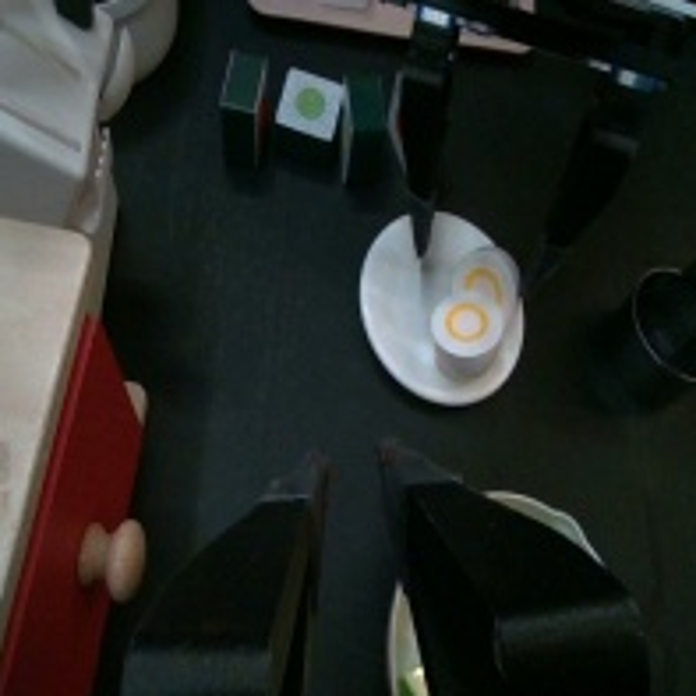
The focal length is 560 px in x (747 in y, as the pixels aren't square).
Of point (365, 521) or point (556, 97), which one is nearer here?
point (365, 521)

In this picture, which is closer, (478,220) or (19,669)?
(19,669)

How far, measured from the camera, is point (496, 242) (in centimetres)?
34.2

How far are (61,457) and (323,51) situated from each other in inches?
11.07

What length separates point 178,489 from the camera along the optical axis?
0.267 metres

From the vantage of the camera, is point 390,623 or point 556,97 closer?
point 390,623

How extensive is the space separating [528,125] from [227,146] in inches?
7.84

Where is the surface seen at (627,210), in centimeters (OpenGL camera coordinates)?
(18.2, 6.7, -36.5)

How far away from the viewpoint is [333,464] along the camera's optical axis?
28.2 centimetres

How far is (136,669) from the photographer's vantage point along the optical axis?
2.68 inches

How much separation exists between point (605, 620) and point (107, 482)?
7.63 inches

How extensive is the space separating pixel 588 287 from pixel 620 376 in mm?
47

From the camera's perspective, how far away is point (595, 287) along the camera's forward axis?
341 millimetres

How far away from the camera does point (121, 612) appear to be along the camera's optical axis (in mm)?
244

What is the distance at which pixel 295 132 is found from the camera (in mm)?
331

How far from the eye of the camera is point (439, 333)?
291 millimetres

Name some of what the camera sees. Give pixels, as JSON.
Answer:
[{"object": "green dish", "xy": [418, 690]}]

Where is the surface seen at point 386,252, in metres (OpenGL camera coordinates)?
(0.022, 0.041, -0.324)
